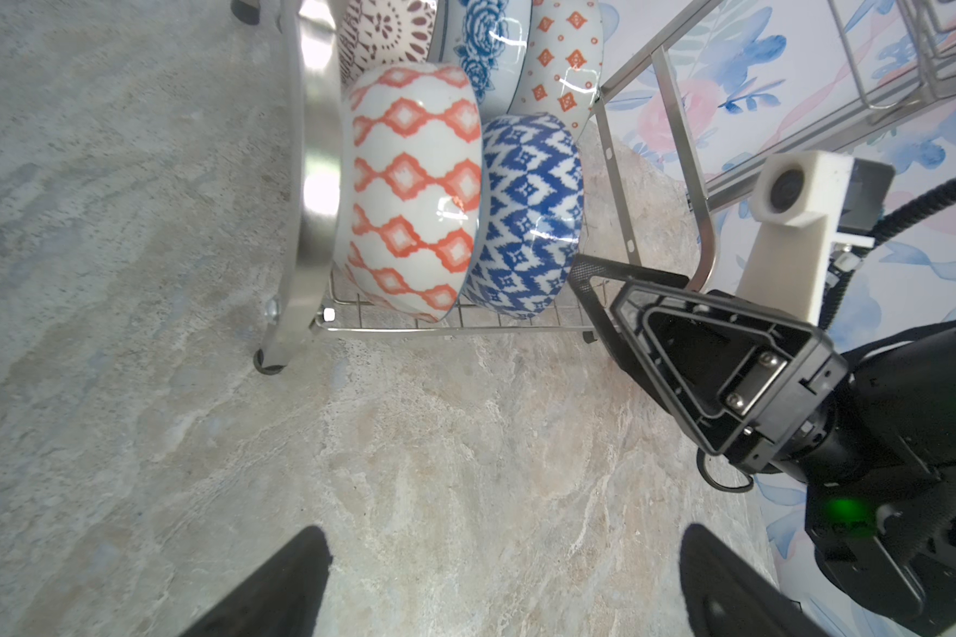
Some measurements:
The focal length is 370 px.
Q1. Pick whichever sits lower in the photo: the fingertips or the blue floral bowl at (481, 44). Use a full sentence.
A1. The fingertips are lower in the photo.

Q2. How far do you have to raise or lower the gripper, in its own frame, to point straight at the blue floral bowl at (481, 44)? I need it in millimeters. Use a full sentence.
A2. The up/down offset of the blue floral bowl at (481, 44) from the tool axis, in the gripper frame, is 130 mm up.

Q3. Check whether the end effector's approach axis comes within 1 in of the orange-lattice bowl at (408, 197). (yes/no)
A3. no

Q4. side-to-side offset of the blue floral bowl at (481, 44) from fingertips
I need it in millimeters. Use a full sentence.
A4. The lateral offset of the blue floral bowl at (481, 44) from the gripper fingertips is 13 mm left.

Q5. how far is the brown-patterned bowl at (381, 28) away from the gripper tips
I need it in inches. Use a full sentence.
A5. The separation between the fingertips and the brown-patterned bowl at (381, 28) measures 8.4 in.

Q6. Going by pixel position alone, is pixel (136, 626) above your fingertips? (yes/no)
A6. No.

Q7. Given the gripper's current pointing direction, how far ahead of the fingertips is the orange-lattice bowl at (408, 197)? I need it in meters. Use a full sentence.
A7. In the pointing direction, the distance still to close between the jaws and the orange-lattice bowl at (408, 197) is 0.080 m.

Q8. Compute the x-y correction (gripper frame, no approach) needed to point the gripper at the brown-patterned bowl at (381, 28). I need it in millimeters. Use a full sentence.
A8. To center the brown-patterned bowl at (381, 28) on the tool axis, the gripper moves 60 mm left and 131 mm up.

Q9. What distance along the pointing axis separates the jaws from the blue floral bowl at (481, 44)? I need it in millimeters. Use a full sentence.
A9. The approach depth from the fingertips to the blue floral bowl at (481, 44) is about 190 mm.

